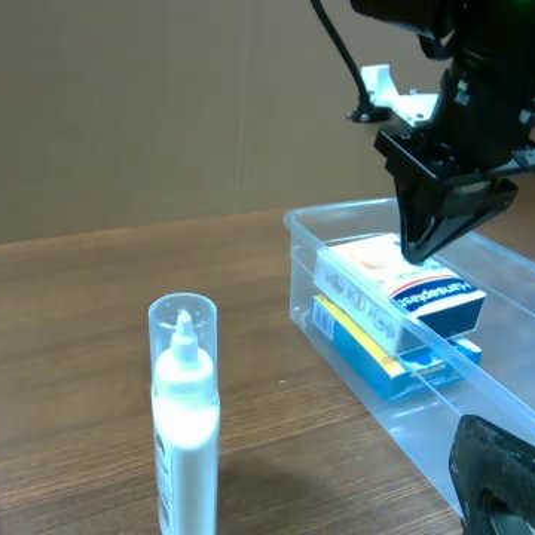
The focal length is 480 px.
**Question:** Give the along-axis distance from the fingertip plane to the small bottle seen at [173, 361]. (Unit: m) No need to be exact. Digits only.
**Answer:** 0.09

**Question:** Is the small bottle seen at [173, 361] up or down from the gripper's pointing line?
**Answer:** down

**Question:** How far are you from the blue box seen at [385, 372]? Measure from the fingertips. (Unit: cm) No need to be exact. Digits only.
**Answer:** 25

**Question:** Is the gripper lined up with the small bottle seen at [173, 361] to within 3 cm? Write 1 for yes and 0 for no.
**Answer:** 0

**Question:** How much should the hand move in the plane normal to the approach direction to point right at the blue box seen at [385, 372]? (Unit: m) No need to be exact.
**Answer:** right: 0.11, then down: 0.13

